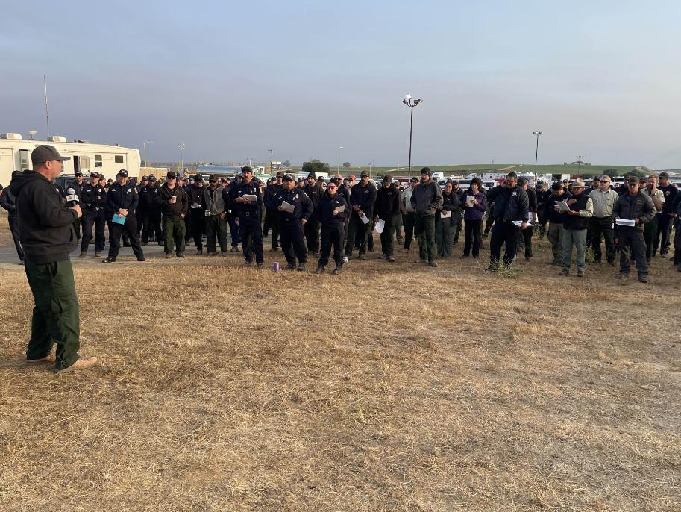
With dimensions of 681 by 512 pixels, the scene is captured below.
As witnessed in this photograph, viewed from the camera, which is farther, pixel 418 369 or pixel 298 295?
pixel 298 295

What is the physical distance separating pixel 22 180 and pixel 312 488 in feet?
11.5

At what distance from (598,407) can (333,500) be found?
2.41m

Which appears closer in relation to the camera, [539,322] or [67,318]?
[67,318]

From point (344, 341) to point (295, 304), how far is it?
5.85 feet

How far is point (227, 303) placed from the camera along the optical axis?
7.07 metres

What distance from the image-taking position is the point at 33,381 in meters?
4.28

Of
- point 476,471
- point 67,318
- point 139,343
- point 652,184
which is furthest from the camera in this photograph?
point 652,184

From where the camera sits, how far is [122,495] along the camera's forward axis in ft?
9.21

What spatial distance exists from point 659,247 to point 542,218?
3141mm

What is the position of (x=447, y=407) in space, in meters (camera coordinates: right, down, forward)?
(0.85, 1.20, 3.95)

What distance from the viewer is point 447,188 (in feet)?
38.1

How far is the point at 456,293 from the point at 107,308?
5112 mm

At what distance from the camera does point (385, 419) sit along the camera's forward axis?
12.2 ft

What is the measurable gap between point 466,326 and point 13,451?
471 cm

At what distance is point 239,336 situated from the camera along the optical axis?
5607mm

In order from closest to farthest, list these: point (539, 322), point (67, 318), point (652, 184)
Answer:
point (67, 318) < point (539, 322) < point (652, 184)

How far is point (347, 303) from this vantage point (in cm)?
721

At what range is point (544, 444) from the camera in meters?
3.39

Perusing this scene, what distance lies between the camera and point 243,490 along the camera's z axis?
287 cm

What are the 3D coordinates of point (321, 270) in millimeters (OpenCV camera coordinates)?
(-375, 282, 9676)

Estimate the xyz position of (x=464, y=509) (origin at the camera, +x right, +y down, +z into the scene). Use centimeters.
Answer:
(68, 139, 272)

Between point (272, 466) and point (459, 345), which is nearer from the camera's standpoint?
point (272, 466)
